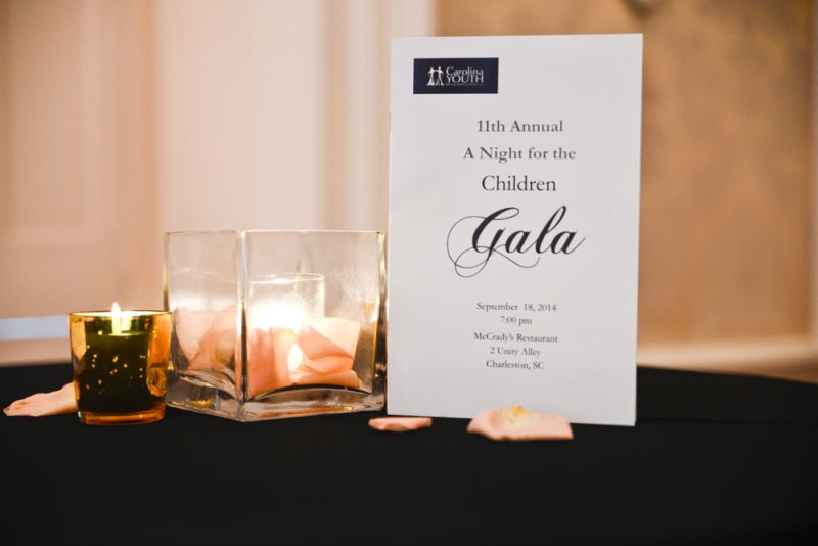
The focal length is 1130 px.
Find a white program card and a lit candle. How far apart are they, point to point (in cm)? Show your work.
White program card: at (513, 224), depth ≈ 64.8 cm
Lit candle: at (120, 364), depth ≈ 60.5 cm
Difference across the image ≈ 22.9 cm
Depth difference = 64.8 − 60.5 = 4.3 cm
Distance = √(difference across the image² + depth difference²) = √(22.9² + 4.3²) = 23.3 cm
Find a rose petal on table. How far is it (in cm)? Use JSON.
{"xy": [519, 424], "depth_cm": 60.1}
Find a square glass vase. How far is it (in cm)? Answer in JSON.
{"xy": [276, 321], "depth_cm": 63.5}
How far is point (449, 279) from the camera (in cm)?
65.2
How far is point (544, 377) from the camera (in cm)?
64.5
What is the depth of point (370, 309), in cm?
65.6
